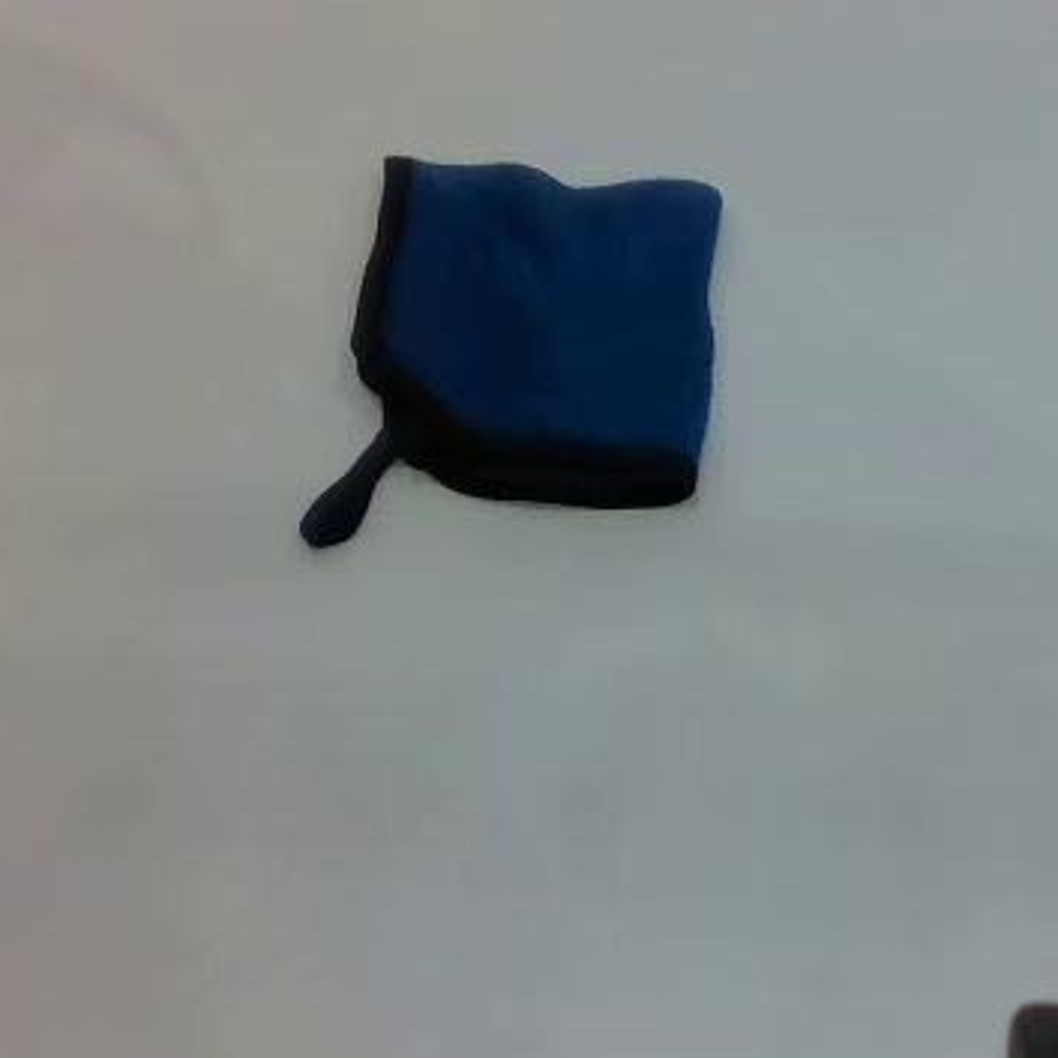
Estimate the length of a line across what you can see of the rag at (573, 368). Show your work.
Actual span ≈ 10.9 cm
Edge pixels: (356, 351), (712, 379)
Span in the image = √((712 − 356)² + (379 − 351)²) = 357 px
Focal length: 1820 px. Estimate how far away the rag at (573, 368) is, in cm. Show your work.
Depth = focal length × actual span / span in the image = 1820 × 10.9 / 357 = 55.6 cm
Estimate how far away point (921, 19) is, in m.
0.63
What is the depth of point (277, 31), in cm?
62.2
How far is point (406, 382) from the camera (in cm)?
54.9
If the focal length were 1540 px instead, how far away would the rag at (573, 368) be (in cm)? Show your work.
Depth = focal length × actual span / span in the image = 1540 × 10.9 / 357 = 47.0 cm
